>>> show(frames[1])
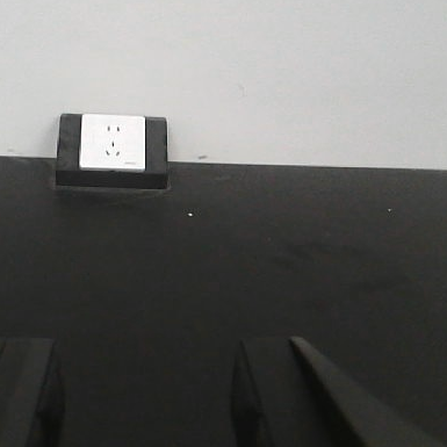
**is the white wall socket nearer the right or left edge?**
left

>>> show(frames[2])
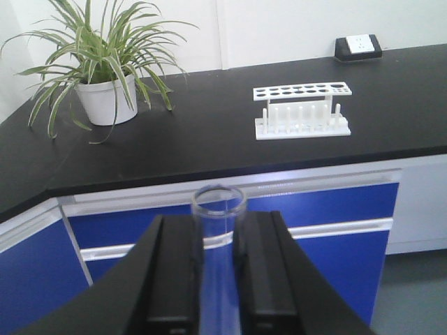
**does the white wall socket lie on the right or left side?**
right

